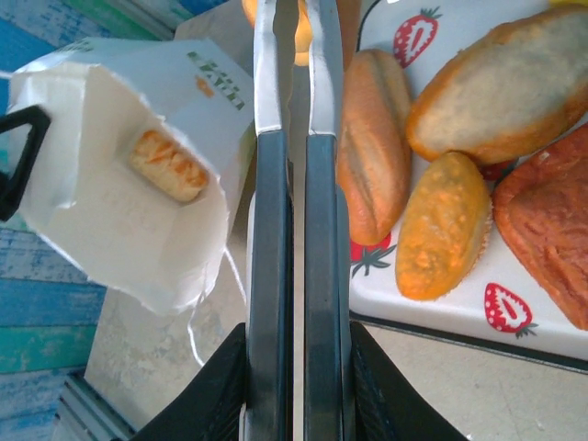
How far are the surface at (225, 44) and the strawberry-print tray at pixel (395, 303) from each other in millimetres? ~501 mm
How much distance separates the camera from the paper bag at pixel (110, 230) in millimetres? ~399 mm
Find the distance between the surface at (315, 60) and the long roll at pixel (372, 138). (in millimetres) ~237 mm
